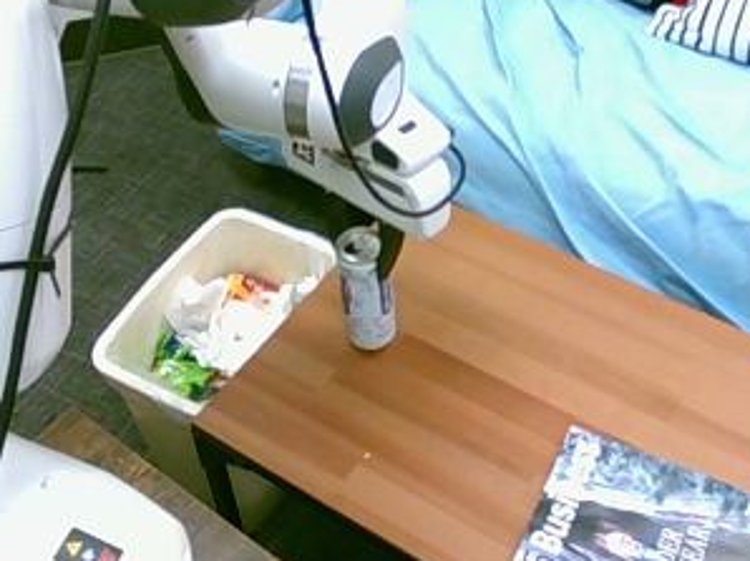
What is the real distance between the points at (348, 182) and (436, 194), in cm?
10.5
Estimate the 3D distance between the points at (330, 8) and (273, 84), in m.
0.080
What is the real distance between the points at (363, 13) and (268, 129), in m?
0.123
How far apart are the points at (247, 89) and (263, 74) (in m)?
0.018
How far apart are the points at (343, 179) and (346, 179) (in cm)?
0.4
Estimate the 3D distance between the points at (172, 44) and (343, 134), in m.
0.151
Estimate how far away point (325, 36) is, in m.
0.798
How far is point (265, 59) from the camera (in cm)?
79.7
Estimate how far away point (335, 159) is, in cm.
98.5
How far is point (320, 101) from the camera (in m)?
0.788
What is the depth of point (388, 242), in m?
1.005
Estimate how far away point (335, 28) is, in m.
0.802
